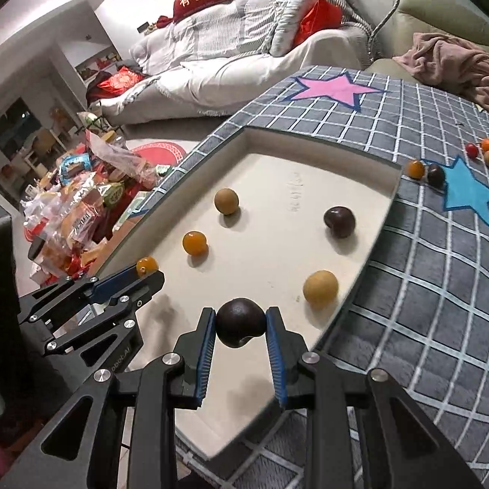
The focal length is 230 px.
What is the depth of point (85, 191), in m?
0.551
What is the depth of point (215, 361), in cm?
17.0
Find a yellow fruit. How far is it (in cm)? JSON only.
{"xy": [320, 290], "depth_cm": 15.3}
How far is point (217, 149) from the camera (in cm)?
26.8
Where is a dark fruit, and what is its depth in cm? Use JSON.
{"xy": [240, 322], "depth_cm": 11.0}
